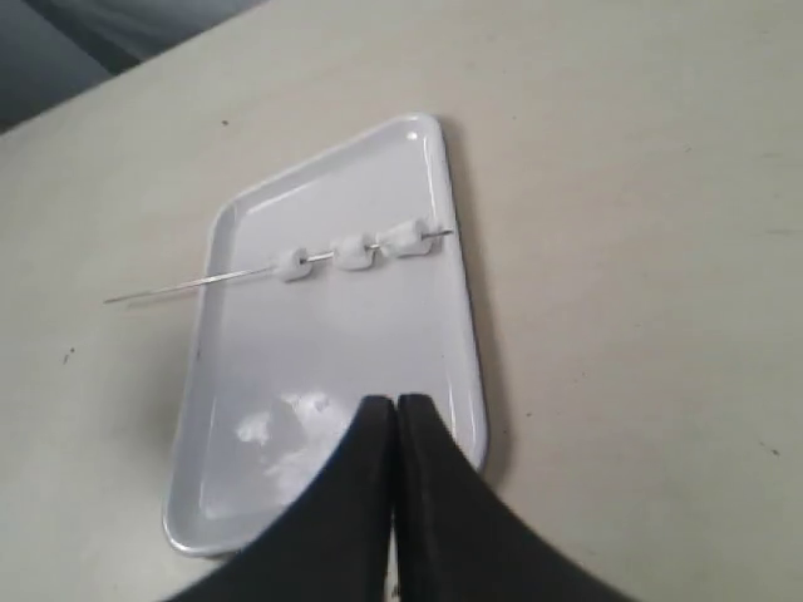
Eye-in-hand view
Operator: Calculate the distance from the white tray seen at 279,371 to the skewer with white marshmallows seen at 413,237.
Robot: ~4 in
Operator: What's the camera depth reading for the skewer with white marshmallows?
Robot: ~14 in
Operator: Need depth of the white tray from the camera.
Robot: ~14 in
